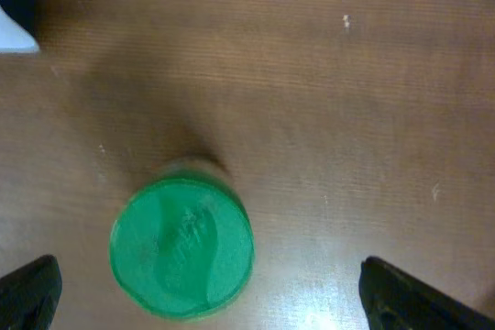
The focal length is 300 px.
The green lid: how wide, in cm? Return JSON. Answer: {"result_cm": 6.3}
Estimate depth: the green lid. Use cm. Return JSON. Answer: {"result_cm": 12.6}
